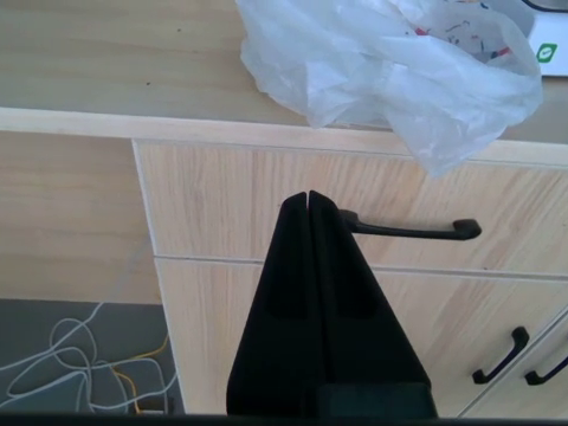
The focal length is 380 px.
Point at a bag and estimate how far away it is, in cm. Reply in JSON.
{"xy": [418, 66], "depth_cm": 19.3}
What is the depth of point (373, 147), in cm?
27.1
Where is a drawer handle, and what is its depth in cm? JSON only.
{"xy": [521, 336], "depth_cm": 44.5}
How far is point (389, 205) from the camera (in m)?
0.31
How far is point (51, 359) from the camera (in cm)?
103.7
